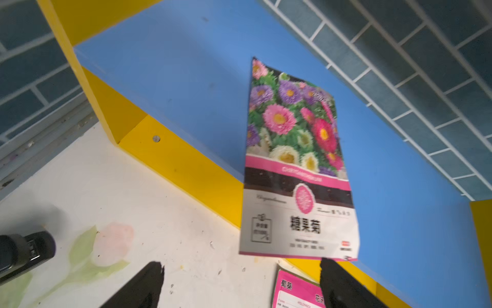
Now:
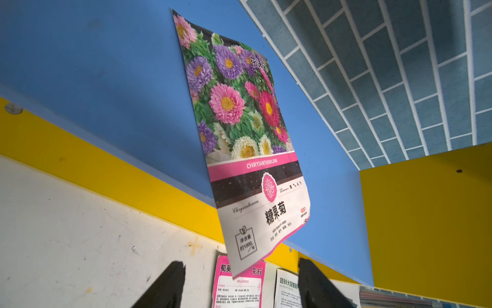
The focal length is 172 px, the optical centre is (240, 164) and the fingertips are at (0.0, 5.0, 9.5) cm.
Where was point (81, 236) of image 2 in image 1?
[180, 225]
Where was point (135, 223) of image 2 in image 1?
[213, 224]
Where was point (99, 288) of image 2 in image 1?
[187, 268]
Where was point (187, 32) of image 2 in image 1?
[260, 70]
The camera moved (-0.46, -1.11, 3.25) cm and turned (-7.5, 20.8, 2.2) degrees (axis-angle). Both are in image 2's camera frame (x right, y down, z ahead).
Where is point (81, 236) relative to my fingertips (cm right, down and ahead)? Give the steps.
Same point in image 1: (180, 225)
Lens distortion: small
Without the rotation = (180, 225) rotated by (7.5, -20.8, -2.2) degrees = (103, 215)
Shift in x = 103 − 81 = 22 px
Pixels from centre = 103 − 240 = -137 px
Depth = (focal length × move right − pixels from centre × move ahead) ÷ shift = (172 × (-0.46) − (-137) × 3.25) ÷ 22 = (-79.12 − (-445.25)) ÷ 22 = 366.13 ÷ 22 = 16.6 cm
Right of the camera ≈ -15.3 cm
Down from the camera ≈ 6.4 cm
Offset = (right, down, depth) − fingertips = (-15.3, 6.4, 16.6) − (0.0, 5.0, 9.5) = (-15.3, 1.4, 7.1) cm
Would the fingertips close on that exact spot? no
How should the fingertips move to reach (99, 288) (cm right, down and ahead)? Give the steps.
Same point in image 1: (187, 268)
Lens distortion: small
Without the rotation = (187, 268) rotated by (7.5, -20.8, -2.2) degrees = (118, 259)
Shift in y = 259 − 288 = -29 px
Pixels from centre = 259 − 164 = 95 px
Depth = (focal length × move down − pixels from centre × move ahead) ÷ shift = (172 × (-1.11) − 95 × 3.25) ÷ (-29) = (-190.92 − 308.75) ÷ (-29) = -499.67 ÷ (-29) = 17.2 cm
Right of the camera ≈ -14.1 cm
Down from the camera ≈ 11.5 cm
Offset = (right, down, depth) − fingertips = (-14.1, 11.5, 17.2) − (0.0, 5.0, 9.5) = (-14.1, 6.5, 7.7) cm
Would the fingertips close on that exact spot? no
